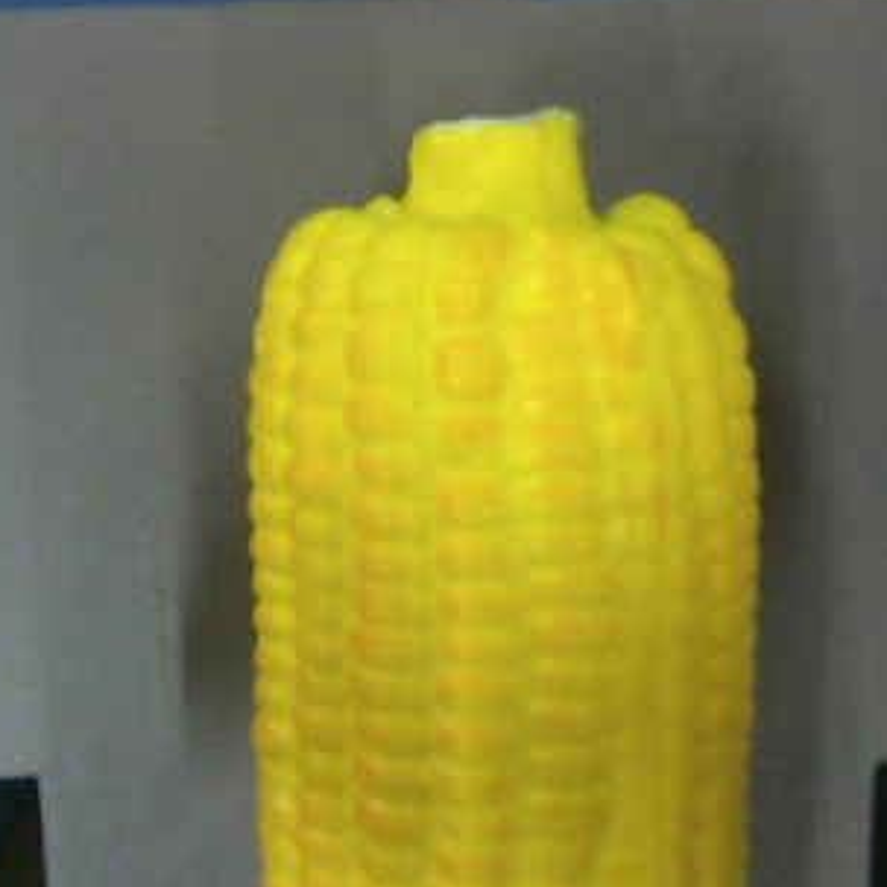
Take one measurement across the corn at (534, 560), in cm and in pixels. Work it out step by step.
Real size: about 4.9 cm
Edges: (253, 560), (756, 560)
Apparent size = 756 - 253 = 503 px
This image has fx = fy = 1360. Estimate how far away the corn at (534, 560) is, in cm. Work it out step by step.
Distance = focal length * real size / apparent size = 1360 * 4.9 / 503 = 13.2 cm
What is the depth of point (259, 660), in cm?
13.9
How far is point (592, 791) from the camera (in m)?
0.124
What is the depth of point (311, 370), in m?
0.129
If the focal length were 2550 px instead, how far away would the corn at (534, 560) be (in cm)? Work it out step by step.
Distance = focal length * real size / apparent size = 2550 * 4.9 / 503 = 24.8 cm
